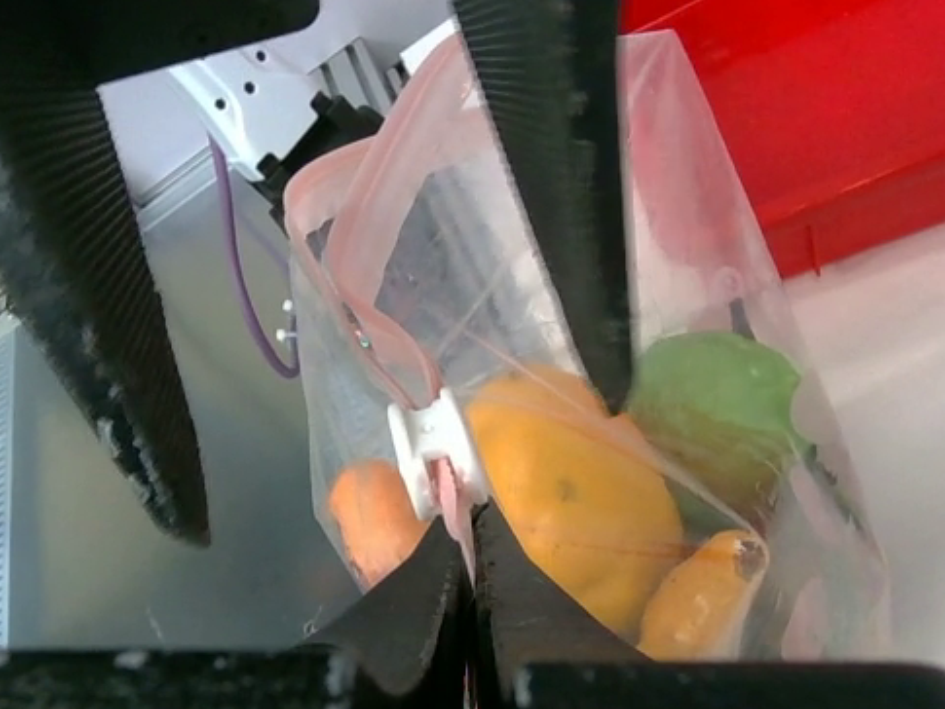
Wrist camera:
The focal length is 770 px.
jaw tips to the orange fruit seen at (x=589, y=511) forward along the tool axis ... 46 millimetres.
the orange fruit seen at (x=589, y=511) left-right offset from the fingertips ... Right by 35 millimetres.
